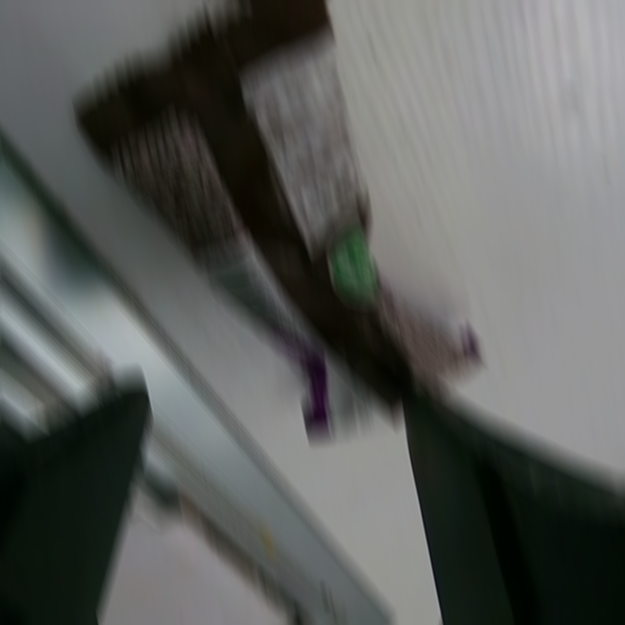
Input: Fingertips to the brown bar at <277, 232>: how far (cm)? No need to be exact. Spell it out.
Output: Five centimetres
